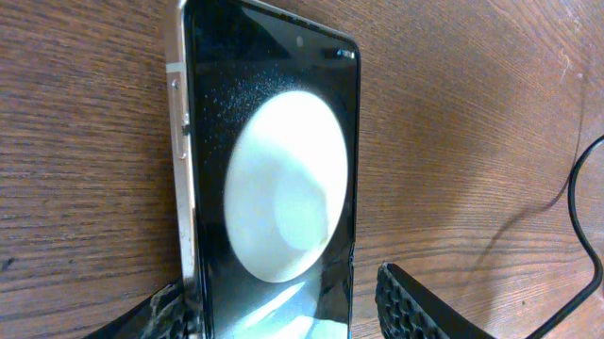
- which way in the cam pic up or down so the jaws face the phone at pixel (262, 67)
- Up from the camera's view.
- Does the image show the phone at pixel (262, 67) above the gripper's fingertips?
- Yes.
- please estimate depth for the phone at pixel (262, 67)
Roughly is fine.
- Roughly 3 in.
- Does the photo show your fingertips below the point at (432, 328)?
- No.
